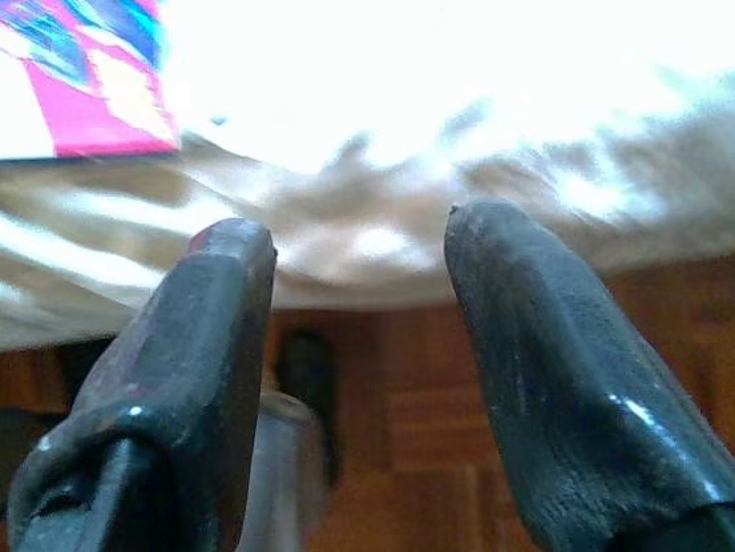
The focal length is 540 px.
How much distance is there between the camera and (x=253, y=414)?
0.257ft

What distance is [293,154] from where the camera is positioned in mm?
235

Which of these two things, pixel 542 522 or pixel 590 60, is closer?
pixel 542 522

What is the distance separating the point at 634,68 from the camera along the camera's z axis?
228 mm

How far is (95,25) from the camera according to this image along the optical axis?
0.731 feet

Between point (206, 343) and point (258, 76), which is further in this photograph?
point (258, 76)

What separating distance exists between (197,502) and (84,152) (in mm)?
210

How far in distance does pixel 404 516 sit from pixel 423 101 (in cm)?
62.4

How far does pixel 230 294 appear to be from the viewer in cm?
6.8

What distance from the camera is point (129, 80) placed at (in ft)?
0.731

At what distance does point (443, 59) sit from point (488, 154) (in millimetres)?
46

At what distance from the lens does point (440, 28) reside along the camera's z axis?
0.740ft

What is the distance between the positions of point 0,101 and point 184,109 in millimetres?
79

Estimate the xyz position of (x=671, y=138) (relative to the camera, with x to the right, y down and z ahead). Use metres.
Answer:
(0.136, -0.061, 0.241)

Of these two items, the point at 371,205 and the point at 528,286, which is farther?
the point at 371,205

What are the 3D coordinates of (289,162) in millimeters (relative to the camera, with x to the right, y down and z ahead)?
(-35, -50, 236)

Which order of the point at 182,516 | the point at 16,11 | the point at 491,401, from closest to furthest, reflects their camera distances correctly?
the point at 182,516 < the point at 491,401 < the point at 16,11

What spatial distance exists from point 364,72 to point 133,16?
10.0 centimetres

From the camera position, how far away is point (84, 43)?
0.731 ft

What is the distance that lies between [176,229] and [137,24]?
0.088 metres

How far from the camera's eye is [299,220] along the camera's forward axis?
0.251m

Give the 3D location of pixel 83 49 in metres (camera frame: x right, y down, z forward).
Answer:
(-0.120, -0.096, 0.223)

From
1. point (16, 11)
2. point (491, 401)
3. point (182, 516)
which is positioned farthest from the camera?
point (16, 11)
